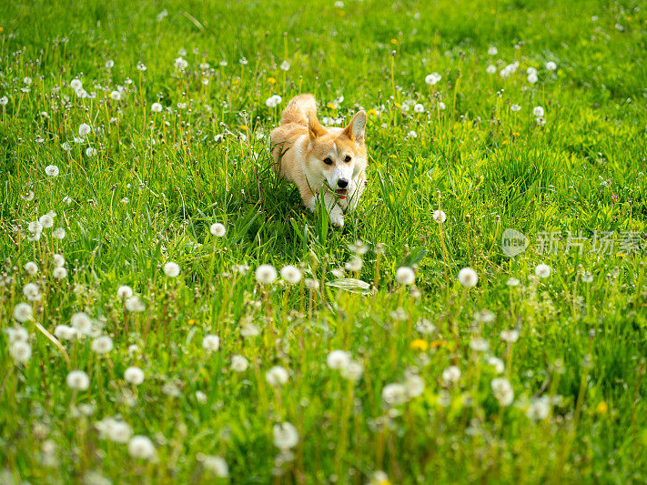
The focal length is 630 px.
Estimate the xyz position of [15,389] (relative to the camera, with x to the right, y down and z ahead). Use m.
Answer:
(-1.10, 0.52, 2.29)

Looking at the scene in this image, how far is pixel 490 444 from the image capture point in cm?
200

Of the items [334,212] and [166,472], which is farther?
[334,212]

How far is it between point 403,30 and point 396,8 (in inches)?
46.4

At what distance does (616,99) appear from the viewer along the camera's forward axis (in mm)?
6090

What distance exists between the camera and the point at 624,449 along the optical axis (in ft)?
7.24

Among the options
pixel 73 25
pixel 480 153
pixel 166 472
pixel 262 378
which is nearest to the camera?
pixel 166 472

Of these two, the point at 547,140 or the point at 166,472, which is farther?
the point at 547,140

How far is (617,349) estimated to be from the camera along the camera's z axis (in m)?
2.63

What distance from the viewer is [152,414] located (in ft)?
7.75

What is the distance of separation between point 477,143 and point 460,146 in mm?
180

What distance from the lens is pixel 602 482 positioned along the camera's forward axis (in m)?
2.04

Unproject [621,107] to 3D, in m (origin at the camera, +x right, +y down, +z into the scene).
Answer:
(2.80, -1.26, 5.85)

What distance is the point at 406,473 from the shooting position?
202cm

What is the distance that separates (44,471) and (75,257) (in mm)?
1674

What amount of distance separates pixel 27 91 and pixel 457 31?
4.97 m

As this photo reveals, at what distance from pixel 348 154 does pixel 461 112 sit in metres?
2.04

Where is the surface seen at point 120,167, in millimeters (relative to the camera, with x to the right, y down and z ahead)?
(-1436, -529, 4514)

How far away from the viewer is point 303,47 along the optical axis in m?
7.09

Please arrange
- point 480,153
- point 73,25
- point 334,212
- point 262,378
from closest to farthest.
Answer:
1. point 262,378
2. point 334,212
3. point 480,153
4. point 73,25

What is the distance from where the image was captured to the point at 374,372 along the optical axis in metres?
2.36

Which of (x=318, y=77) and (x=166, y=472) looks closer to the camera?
(x=166, y=472)

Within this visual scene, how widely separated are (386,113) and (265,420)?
379cm
